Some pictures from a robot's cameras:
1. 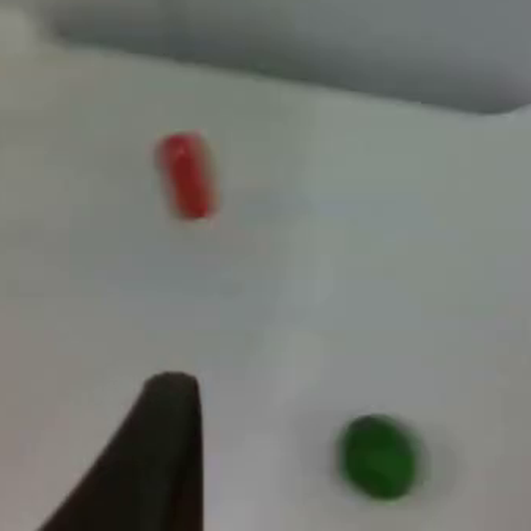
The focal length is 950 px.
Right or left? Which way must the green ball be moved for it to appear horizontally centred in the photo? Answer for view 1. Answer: left
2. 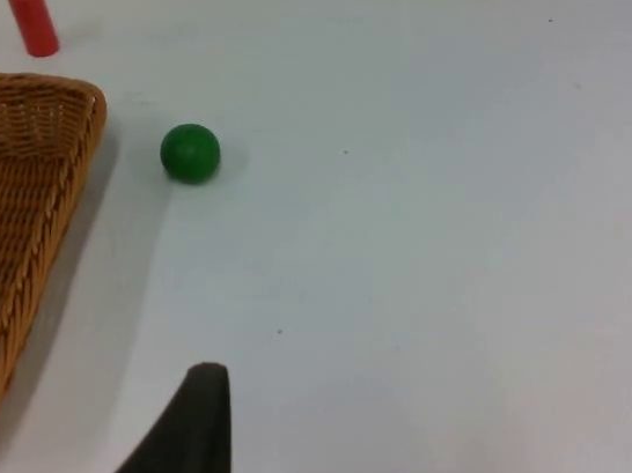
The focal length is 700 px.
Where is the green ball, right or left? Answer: left
